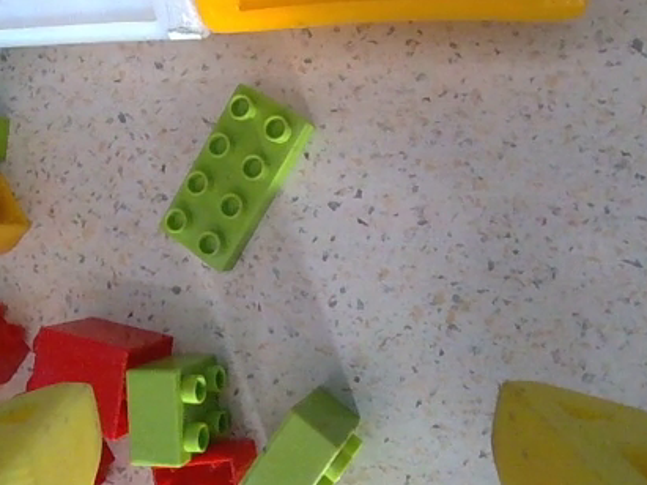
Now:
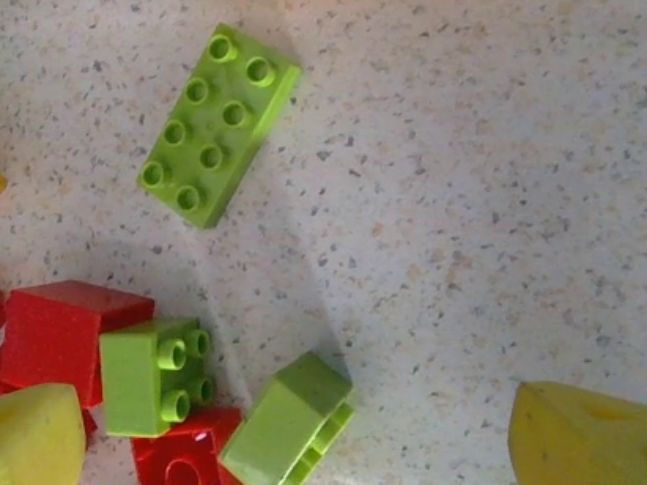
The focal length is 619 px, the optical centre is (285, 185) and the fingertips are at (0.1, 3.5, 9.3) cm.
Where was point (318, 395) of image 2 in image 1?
[330, 427]
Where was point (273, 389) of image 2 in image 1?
[289, 421]
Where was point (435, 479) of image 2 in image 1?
out of view
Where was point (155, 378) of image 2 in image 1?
[178, 411]
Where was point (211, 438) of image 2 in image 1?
[230, 468]
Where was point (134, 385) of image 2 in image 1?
[159, 417]
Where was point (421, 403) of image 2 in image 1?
[423, 435]
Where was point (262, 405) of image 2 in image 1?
[279, 435]
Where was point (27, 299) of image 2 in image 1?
[56, 336]
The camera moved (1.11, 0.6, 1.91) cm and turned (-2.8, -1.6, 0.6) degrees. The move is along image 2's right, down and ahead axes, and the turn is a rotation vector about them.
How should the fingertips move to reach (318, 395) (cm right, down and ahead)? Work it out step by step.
Match in image 1: (330, 427)
Lens distortion: small
Without the rotation = (330, 427) rotated by (2.8, 1.6, -0.6) degrees = (349, 393)
Parallax in x = 349 − 318 = 31 px
Pixels from centre = 349 − 285 = 64 px
Depth = (focal length × move right − pixels from centre × move ahead) / parallax = (619 × 1.11 − 64 × 1.91) / 31 = (687.09 − 122.24) / 31 = 564.85 / 31 = 18.2 cm
Right of the camera = (x − centre x) × depth / focal length = (318 − 285) × 18.2 / 619 = 1.0 cm
Down from the camera = (y − centre y) × depth / focal length = (395 − 185) × 18.2 / 619 = 6.2 cm
From the fingertips = (right, down, depth) − fingertips = (1.0, 6.2, 18.2) − (0.1, 3.5, 9.3) = (0.9, 2.7, 8.9) cm
Is that point where the fingertips would close? no
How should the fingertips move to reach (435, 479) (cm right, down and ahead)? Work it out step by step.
Match in image 1: out of view, so can't triangulate
Depth ≈ 18.6 cm
Right of the camera = (x − centre x) × depth / focal length = (435 − 285) × 18.6 / 619 = 4.5 cm
Down from the camera = (y − centre y) × depth / focal length = (479 − 185) × 18.6 / 619 = 8.8 cm
From the fingertips = (right, down, depth) − fingertips = (4.5, 8.8, 18.6) − (0.1, 3.5, 9.3) = (4.4, 5.3, 9.3) cm
Is that point where the fingertips would close? no
